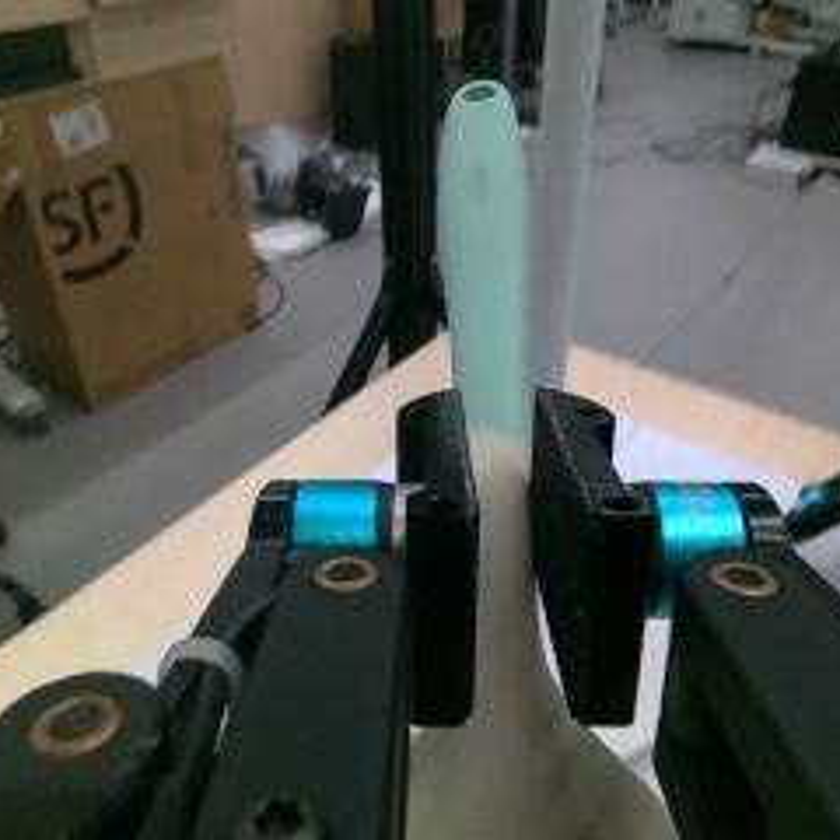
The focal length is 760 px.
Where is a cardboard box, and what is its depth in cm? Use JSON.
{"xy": [96, 204], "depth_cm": 150.8}
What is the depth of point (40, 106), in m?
1.347
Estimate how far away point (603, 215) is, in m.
2.623
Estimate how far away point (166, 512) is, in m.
1.413
